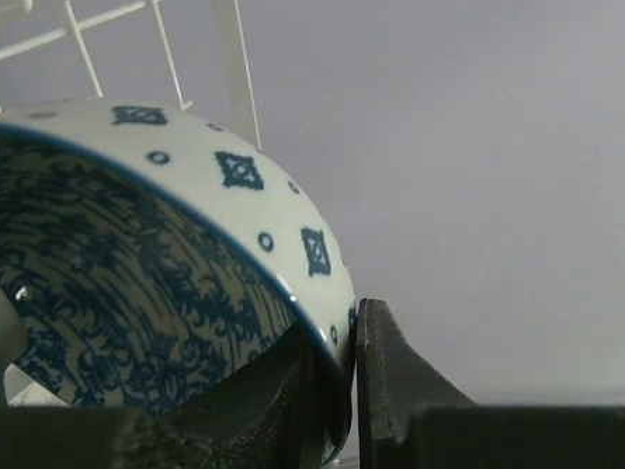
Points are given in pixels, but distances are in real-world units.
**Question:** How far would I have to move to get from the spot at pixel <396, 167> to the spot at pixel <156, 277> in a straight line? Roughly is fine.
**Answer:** 373 millimetres.

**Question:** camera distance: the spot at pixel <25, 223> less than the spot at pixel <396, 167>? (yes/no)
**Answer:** Yes.

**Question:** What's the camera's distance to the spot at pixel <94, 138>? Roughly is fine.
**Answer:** 105 millimetres.

